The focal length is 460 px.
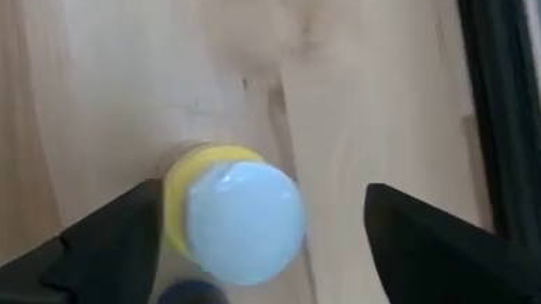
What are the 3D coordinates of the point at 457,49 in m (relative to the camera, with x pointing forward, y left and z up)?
(0.223, -0.088, 0.049)

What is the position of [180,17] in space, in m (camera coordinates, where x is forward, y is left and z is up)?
(0.185, 0.038, 0.056)

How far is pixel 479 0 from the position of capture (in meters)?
0.222

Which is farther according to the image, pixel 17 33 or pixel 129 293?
pixel 17 33

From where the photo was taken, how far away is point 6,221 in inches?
6.63

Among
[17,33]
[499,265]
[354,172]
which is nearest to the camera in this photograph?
[499,265]

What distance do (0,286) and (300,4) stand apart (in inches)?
6.76

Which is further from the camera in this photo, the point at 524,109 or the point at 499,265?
the point at 524,109

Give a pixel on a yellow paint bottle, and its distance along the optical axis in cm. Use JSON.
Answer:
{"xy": [231, 216], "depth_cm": 9.2}

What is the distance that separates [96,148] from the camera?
17.7cm

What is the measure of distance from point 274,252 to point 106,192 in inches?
4.24

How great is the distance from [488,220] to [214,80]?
147mm

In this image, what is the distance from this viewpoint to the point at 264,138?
197 millimetres

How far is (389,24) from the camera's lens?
21.2 centimetres

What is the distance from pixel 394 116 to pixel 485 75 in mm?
52

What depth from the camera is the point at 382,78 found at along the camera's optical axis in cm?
21.2

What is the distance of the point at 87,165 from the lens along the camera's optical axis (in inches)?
6.94

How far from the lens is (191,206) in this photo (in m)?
0.093
